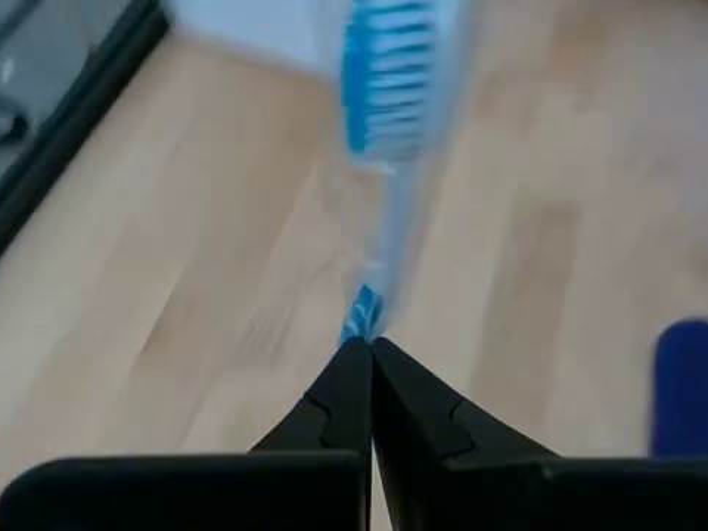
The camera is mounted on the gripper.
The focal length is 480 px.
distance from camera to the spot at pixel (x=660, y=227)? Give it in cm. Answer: 34.4 cm.
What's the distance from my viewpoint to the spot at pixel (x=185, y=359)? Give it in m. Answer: 0.274 m.
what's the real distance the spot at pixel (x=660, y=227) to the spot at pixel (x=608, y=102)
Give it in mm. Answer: 113 mm.
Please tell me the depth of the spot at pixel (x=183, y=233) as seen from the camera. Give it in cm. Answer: 30.8 cm.
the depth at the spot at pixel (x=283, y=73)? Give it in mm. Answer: 373 mm.
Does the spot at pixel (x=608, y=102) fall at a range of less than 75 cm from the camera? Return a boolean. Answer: True
